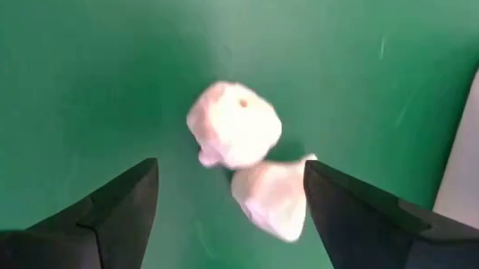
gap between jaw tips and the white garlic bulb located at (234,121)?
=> 1.9 cm.
